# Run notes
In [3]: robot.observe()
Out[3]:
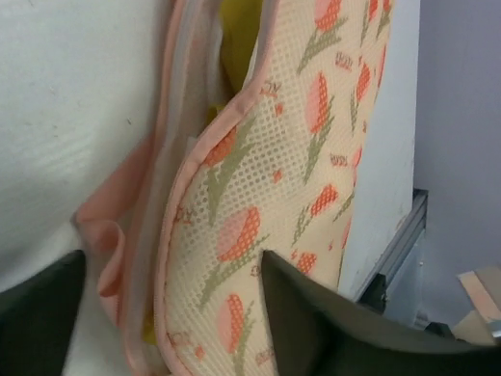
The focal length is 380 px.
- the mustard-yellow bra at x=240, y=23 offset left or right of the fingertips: Right 0.03 m
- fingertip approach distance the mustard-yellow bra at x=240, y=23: 0.11 m
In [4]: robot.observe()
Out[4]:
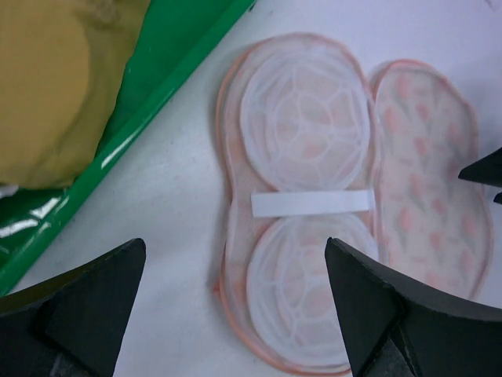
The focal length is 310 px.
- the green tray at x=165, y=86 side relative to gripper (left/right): Left
